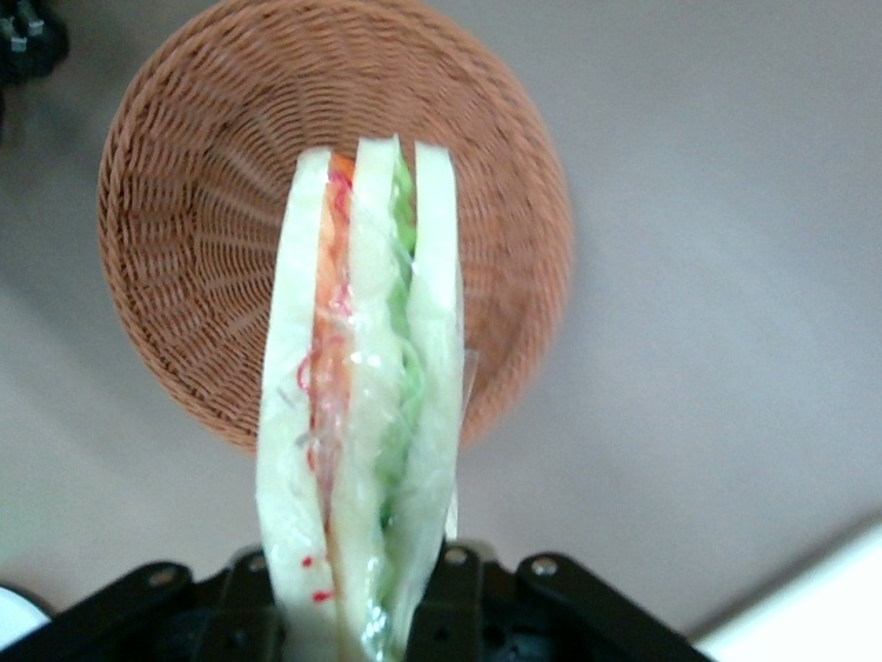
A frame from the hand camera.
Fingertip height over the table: 22.5 centimetres
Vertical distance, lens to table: 36.7 centimetres
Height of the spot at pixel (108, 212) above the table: 5.8 centimetres
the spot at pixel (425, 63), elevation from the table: 3.5 centimetres
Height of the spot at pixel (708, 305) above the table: 0.0 centimetres
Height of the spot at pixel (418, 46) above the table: 4.3 centimetres
